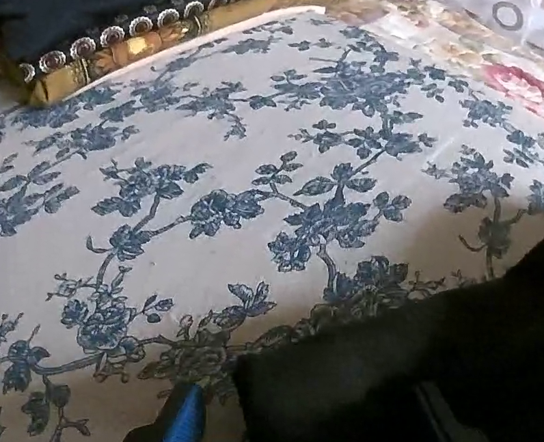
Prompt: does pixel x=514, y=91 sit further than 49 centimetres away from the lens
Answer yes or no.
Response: yes

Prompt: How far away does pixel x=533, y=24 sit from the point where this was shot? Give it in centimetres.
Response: 148.1 centimetres

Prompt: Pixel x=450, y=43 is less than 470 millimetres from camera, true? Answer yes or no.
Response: no

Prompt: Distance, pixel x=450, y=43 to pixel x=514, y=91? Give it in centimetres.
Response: 26.0 centimetres

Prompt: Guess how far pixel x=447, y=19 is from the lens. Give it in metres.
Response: 1.186 metres

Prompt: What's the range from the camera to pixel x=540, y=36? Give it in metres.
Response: 1.489 metres

